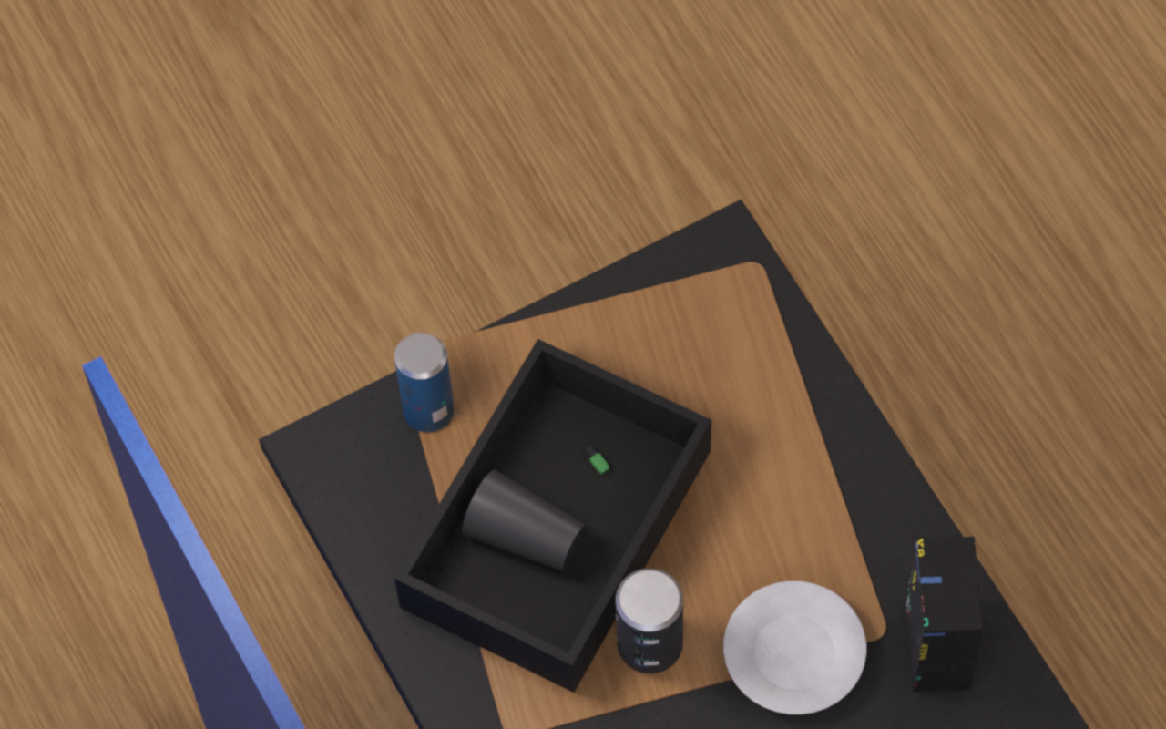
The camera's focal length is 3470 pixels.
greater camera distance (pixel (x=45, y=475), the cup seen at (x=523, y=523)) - Pixel (x=45, y=475)
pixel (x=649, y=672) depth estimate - 3.46 m
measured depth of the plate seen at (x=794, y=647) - 3.47 m
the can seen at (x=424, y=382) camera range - 3.48 m
